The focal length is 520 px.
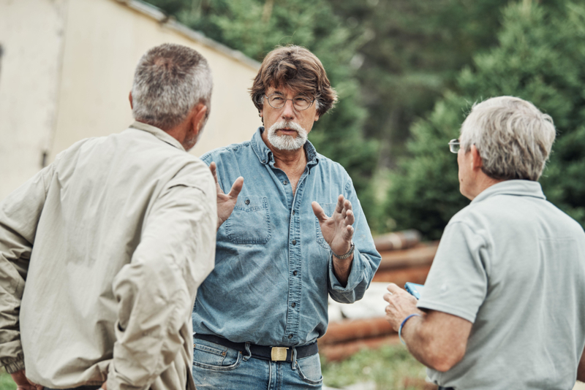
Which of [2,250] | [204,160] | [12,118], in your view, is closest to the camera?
[2,250]

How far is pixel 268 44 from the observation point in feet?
38.0

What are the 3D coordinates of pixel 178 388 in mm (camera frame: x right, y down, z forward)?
(-389, 665, 1770)

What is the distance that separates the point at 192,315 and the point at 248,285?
1.01 ft

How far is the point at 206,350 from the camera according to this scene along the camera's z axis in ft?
7.39

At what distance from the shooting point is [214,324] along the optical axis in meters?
2.25

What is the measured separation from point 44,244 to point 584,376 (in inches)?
80.4

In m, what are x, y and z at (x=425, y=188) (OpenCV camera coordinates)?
(2.80, -0.15, 10.90)

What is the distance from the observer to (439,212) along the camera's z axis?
10930mm

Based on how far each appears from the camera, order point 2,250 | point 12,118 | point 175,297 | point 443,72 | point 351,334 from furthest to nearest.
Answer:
point 443,72, point 351,334, point 12,118, point 2,250, point 175,297

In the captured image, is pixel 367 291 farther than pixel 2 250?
Yes

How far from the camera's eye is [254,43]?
38.0 ft

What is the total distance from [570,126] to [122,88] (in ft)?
29.3

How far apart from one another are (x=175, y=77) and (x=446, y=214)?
9.65 meters

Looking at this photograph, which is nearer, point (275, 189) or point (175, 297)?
point (175, 297)

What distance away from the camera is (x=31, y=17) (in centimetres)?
525

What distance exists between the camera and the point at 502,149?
5.99 feet

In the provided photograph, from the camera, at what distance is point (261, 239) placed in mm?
2338

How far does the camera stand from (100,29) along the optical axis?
230 inches

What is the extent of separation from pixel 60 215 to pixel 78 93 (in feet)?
14.1

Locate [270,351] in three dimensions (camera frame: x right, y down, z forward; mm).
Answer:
(-95, 692, 2279)

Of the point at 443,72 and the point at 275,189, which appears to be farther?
the point at 443,72

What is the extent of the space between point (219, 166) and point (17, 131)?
3.74 metres
